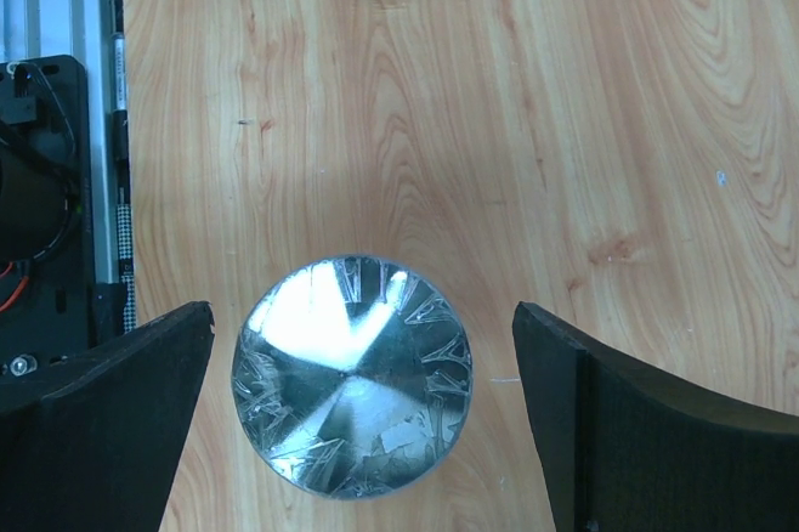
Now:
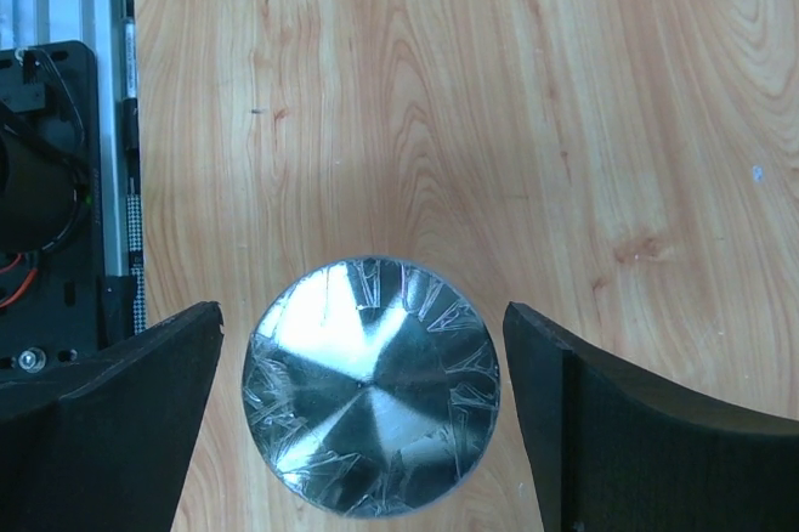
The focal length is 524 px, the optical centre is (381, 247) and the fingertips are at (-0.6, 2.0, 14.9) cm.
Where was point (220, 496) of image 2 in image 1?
[210, 497]
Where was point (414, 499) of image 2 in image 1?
[394, 480]
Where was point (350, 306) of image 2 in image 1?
[333, 301]
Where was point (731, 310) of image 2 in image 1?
[699, 308]
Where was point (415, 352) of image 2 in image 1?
[394, 343]
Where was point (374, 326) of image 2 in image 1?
[357, 319]
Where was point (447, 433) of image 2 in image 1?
[424, 417]
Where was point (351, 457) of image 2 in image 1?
[335, 442]
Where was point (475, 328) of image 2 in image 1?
[449, 320]
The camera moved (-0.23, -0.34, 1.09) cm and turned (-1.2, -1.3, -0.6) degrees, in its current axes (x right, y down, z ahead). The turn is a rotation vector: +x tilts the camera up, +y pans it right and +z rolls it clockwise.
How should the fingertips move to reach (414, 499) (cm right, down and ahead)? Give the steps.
Match in image 1: (394, 480)
Lens distortion: small
Corrected for the turn = (394, 480) rotated by (1.2, 1.3, 0.6) degrees = (403, 467)
Disparity in y = 467 - 499 = -32 px
Pixels from centre = 467 - 247 = 220 px
Depth = (focal length * move down - pixels from centre * move ahead) / disparity = (524 * (-0.34) - 220 * 1.09) / (-32) = (-178.16 - 239.8) / (-32) = -417.96 / (-32) = 13.1 cm
Right of the camera = (x - centre x) * depth / focal length = (414 - 381) * 13.1 / 524 = 0.8 cm
Down from the camera = (y - centre y) * depth / focal length = (499 - 247) * 13.1 / 524 = 6.3 cm
From the fingertips = (right, down, depth) - fingertips = (0.8, 6.3, 13.1) - (-0.6, 2.0, 14.9) = (1.4, 4.3, -1.8) cm
Is that point where the fingertips would close? maybe
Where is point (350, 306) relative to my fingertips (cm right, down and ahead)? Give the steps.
Match in image 1: (333, 301)
Lens distortion: small
Corrected for the turn = (333, 301) rotated by (1.2, 1.3, 0.6) degrees = (345, 289)
Disparity in y = 289 - 306 = -17 px
Pixels from centre = 289 - 247 = 42 px
Depth = (focal length * move down - pixels from centre * move ahead) / disparity = (524 * (-0.34) - 42 * 1.09) / (-17) = (-178.16 - 45.78) / (-17) = -223.94 / (-17) = 13.2 cm
Right of the camera = (x - centre x) * depth / focal length = (350 - 381) * 13.2 / 524 = -0.8 cm
Down from the camera = (y - centre y) * depth / focal length = (306 - 247) * 13.2 / 524 = 1.5 cm
From the fingertips = (right, down, depth) - fingertips = (-0.8, 1.5, 13.2) - (-0.6, 2.0, 14.9) = (-0.2, -0.5, -1.7) cm
Is that point where the fingertips would close? maybe
